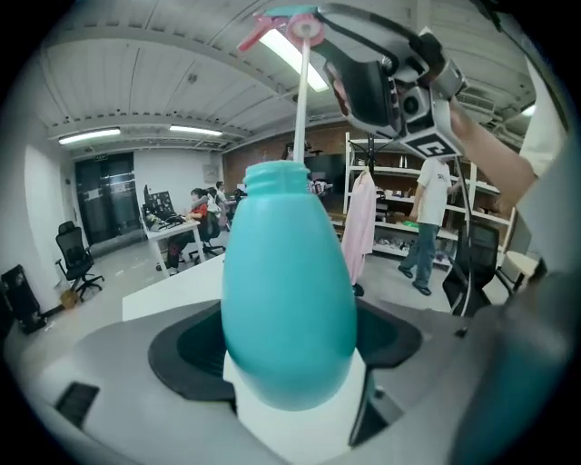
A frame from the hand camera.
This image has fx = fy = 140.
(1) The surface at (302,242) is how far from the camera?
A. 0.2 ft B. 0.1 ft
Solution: A
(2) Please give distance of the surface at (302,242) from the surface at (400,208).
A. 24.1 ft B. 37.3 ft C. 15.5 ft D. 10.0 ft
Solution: D
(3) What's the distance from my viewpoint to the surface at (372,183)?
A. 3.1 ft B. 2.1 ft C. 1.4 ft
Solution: A
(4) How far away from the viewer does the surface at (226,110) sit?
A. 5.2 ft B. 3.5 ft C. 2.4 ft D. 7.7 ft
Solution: D
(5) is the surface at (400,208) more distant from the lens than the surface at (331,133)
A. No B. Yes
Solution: A
